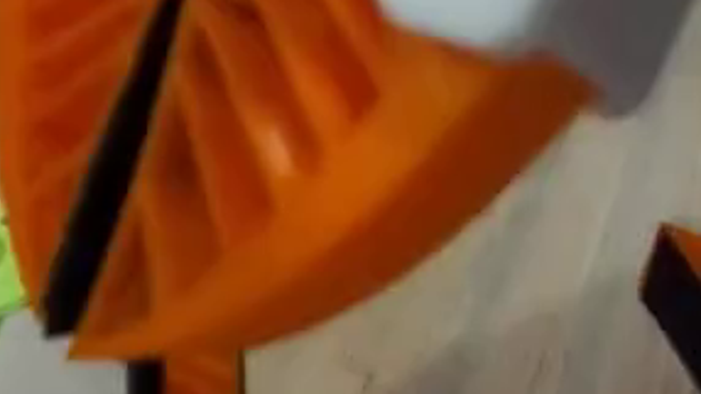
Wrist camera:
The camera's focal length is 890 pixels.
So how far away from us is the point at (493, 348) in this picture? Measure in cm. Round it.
41

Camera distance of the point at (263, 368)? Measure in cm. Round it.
38

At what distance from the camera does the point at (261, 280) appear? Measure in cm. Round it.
10

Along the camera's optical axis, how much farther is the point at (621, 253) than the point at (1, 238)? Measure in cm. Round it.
7

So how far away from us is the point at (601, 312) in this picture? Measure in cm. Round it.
43

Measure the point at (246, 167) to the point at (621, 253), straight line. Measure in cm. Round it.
39

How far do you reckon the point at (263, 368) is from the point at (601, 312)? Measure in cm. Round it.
16

